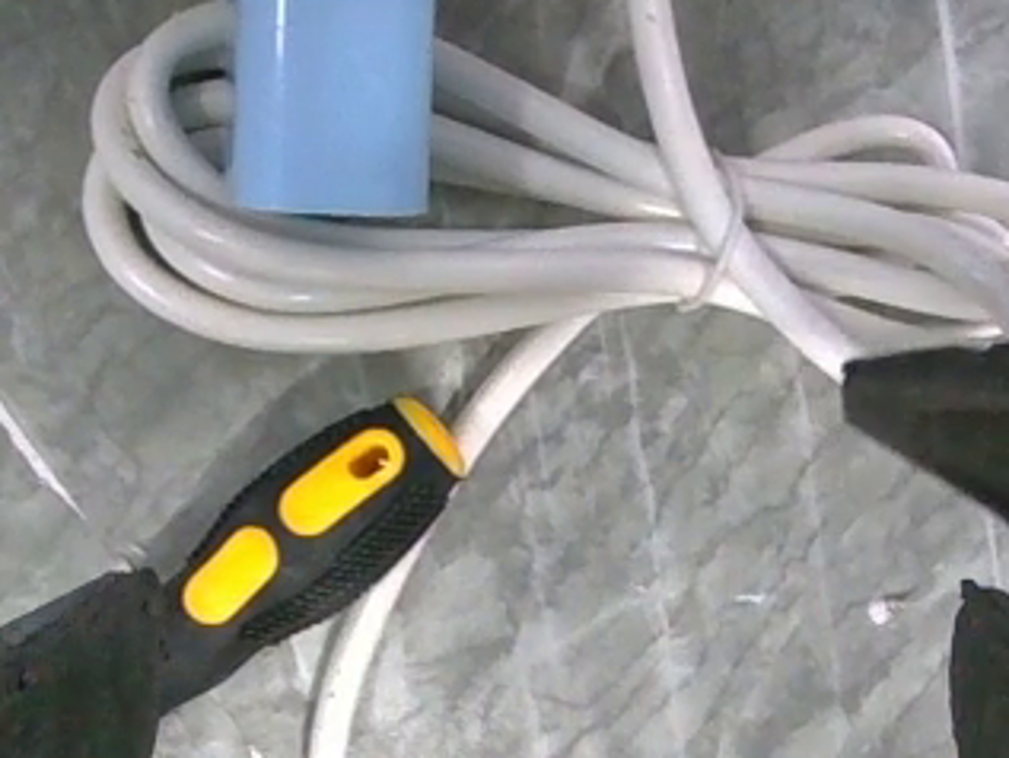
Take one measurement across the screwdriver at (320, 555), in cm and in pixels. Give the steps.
Real size ≈ 2.5 cm
Opposite edges: (255, 479), (356, 597)
Size in pixels = √((356 - 255)² + (597 - 479)²) = 155 px
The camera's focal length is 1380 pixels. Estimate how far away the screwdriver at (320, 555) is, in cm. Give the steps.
Distance = focal length · real size / size in pixels = 1380 · 2.5 / 155 = 22.3 cm
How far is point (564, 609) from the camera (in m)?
0.263
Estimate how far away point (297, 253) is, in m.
0.211
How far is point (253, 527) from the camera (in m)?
0.221
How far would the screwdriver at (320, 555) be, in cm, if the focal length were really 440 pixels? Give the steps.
Distance = focal length · real size / size in pixels = 440 · 2.5 / 155 = 7.1 cm
